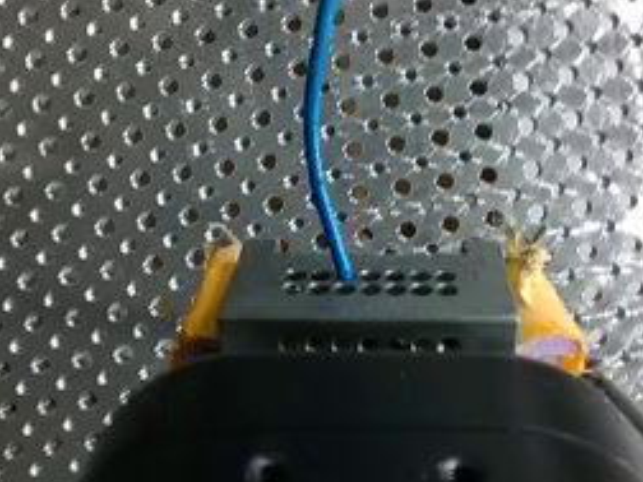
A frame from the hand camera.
Seen from the camera, the spot at pixel (174, 312) lies at a depth of 36.5 centimeters.
Seen from the camera, the spot at pixel (126, 93) lies at a depth of 36.1 centimeters.
Seen from the camera, the spot at pixel (289, 131) lies at a depth of 35.1 centimeters.
Seen from the camera, the spot at pixel (177, 21) lies at a depth of 35.5 centimeters.
Seen from the camera, the spot at pixel (36, 424) lies at a depth of 37.8 centimeters.
Seen from the camera, the spot at pixel (49, 360) lies at a depth of 37.5 centimeters.
